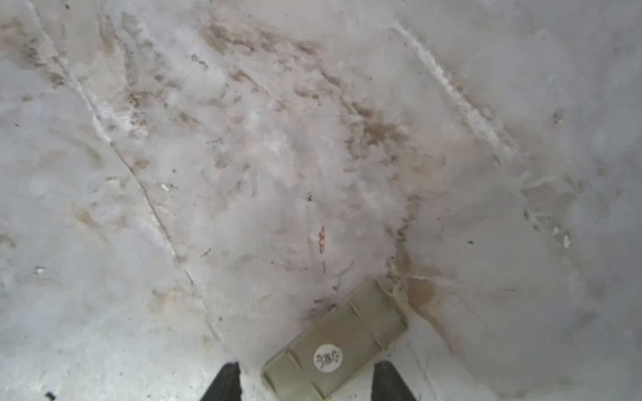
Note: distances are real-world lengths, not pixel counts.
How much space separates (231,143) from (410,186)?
71mm

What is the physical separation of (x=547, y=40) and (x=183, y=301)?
0.568 ft

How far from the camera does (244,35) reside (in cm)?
12.5

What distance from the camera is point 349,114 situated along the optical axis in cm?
12.9

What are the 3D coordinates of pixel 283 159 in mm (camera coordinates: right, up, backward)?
(-14, 15, -126)

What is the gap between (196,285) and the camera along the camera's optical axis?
12.3cm

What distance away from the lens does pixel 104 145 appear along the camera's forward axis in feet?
0.393

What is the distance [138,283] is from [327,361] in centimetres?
7.6

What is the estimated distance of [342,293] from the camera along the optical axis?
0.128 m

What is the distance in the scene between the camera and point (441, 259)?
13.2cm

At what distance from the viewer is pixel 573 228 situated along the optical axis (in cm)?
13.8

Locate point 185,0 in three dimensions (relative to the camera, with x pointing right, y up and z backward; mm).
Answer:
(-52, 72, -123)

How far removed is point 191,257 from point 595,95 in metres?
0.172

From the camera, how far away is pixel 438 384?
13.2 cm

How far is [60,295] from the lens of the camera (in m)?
0.118

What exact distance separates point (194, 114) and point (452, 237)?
0.109m

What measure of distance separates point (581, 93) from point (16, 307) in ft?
0.758

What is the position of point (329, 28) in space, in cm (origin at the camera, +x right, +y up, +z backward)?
(0.3, 6.3, -12.8)
